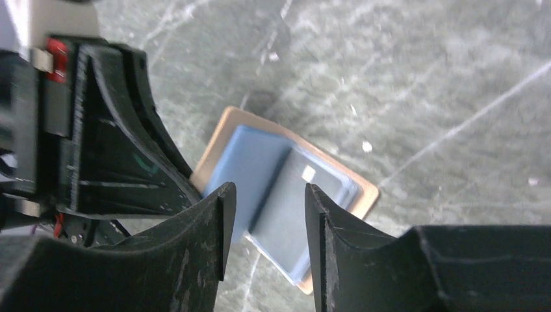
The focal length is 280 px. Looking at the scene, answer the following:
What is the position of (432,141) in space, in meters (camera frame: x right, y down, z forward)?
(0.102, -0.009, 0.189)

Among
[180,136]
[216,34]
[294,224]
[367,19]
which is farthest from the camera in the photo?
[180,136]

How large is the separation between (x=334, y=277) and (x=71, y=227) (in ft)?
1.436

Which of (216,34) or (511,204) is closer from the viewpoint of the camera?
(511,204)

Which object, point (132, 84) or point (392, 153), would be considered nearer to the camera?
point (132, 84)

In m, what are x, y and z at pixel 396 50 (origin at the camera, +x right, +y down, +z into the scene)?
(0.082, -0.074, 0.200)

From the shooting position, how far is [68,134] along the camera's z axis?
0.489ft

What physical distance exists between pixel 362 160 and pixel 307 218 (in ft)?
0.317

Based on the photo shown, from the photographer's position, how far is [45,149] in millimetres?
153

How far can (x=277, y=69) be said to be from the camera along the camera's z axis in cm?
24.5

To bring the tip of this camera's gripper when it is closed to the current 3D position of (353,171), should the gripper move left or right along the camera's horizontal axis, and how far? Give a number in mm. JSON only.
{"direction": "right", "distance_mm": 61}

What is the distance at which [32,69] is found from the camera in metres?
0.132

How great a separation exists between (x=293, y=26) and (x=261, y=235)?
18.2 centimetres

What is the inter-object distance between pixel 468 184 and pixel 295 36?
0.170 m

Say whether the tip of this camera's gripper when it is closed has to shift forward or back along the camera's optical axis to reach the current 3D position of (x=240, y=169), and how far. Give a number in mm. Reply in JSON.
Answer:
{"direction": "forward", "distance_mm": 50}

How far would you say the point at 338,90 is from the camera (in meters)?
0.219

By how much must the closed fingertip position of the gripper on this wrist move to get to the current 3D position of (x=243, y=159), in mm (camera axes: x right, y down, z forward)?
(-20, -15, 48)

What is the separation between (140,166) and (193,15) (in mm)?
191

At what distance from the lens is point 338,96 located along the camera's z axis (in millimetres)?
219

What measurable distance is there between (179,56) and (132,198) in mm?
179

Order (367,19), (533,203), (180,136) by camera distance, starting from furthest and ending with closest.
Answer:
(180,136)
(367,19)
(533,203)

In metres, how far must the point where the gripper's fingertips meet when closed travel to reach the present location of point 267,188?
0.089

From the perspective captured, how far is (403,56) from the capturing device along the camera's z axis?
7.79 inches

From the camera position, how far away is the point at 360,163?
211mm

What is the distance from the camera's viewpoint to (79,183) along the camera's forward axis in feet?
0.528

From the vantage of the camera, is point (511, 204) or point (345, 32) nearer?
point (511, 204)

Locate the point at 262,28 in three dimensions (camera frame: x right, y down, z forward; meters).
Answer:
(-0.017, -0.113, 0.252)
